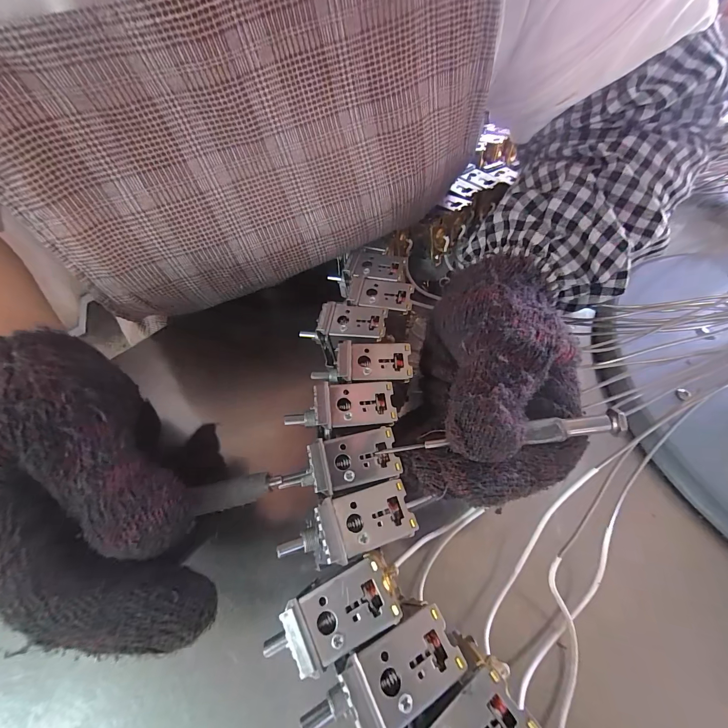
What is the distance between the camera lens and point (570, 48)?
0.18m

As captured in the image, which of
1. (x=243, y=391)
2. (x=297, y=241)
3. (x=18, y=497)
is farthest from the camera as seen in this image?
(x=243, y=391)

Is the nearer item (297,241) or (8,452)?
(8,452)

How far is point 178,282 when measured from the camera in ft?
0.64

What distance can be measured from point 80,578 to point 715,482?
0.31 meters

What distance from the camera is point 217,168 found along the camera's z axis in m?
0.17

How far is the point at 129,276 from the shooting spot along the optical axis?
0.18 meters

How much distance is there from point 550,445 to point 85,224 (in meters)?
0.23

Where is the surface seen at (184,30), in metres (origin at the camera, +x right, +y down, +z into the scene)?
(-0.069, -0.127, 0.130)

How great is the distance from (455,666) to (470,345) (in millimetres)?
117

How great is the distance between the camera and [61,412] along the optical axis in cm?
11.9

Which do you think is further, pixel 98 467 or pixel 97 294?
pixel 97 294

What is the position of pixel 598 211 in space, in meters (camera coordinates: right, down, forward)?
(0.125, -0.081, 0.182)

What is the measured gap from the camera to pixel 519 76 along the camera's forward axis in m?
0.20

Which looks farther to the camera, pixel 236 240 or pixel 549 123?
pixel 549 123

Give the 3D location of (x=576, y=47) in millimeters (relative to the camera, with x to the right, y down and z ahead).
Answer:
(112, -167, 180)

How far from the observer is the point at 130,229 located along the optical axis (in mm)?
169

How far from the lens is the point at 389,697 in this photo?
10.6cm

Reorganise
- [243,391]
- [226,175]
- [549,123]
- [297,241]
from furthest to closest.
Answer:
[243,391] → [549,123] → [297,241] → [226,175]

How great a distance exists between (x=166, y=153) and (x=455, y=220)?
0.20 meters

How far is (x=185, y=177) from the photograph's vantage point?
167 mm

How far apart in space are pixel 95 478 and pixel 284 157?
0.17m
